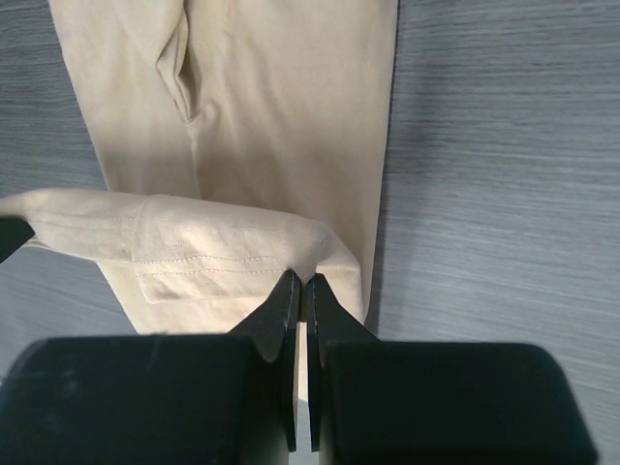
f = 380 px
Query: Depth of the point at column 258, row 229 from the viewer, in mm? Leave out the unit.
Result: 153
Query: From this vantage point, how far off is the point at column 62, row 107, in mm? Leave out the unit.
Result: 283
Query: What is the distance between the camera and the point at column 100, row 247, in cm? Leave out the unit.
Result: 19.9
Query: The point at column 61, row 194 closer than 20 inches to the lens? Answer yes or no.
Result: Yes.
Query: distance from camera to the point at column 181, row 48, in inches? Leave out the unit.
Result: 8.2
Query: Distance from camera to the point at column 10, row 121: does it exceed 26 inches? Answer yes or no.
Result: No.
